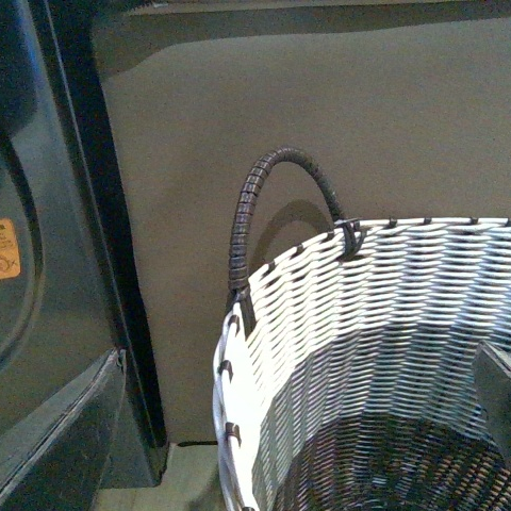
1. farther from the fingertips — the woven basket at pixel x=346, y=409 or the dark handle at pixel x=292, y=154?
woven basket
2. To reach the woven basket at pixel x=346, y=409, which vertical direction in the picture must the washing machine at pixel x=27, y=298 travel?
down
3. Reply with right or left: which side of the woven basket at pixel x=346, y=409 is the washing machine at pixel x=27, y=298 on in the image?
left
